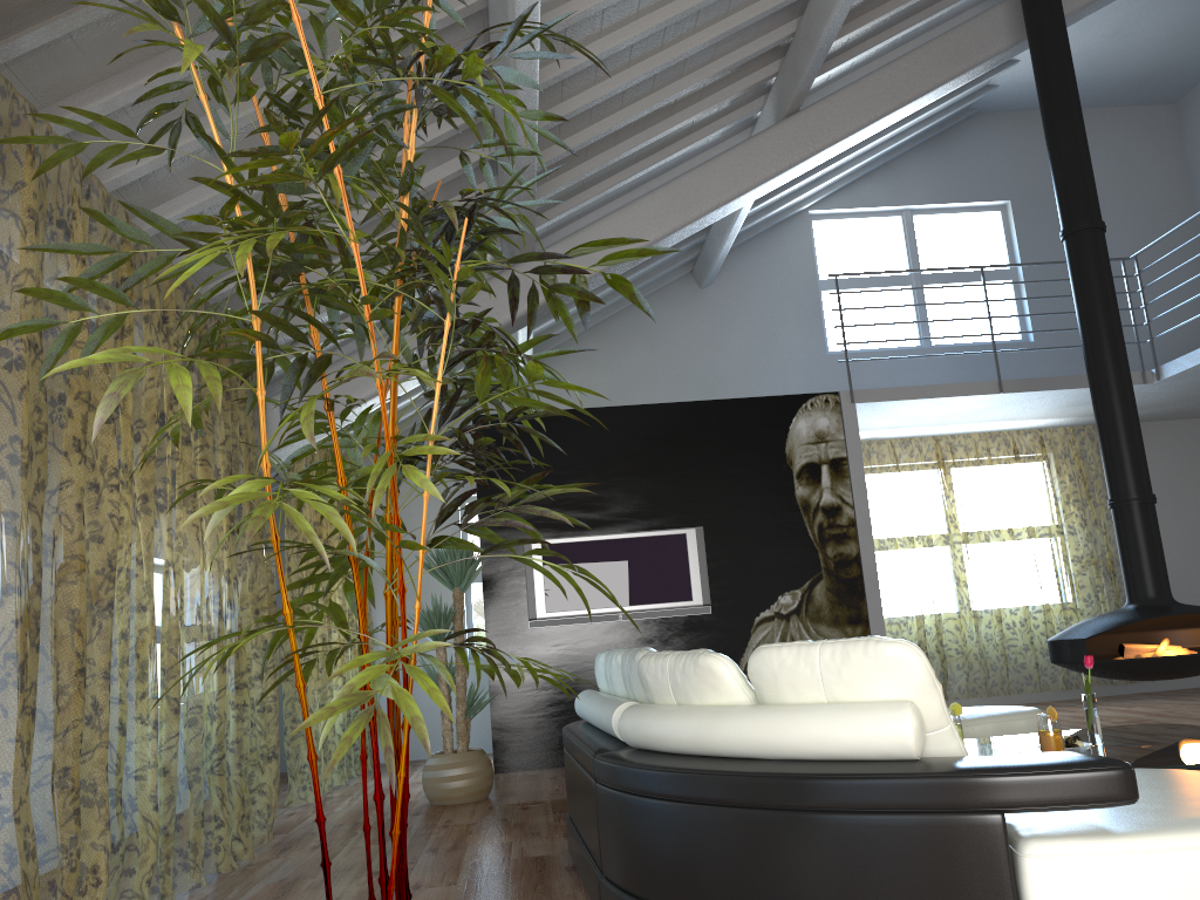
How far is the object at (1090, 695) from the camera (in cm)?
388.1
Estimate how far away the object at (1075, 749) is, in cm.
366.1
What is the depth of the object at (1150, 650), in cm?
580.9
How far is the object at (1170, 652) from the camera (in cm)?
571.9
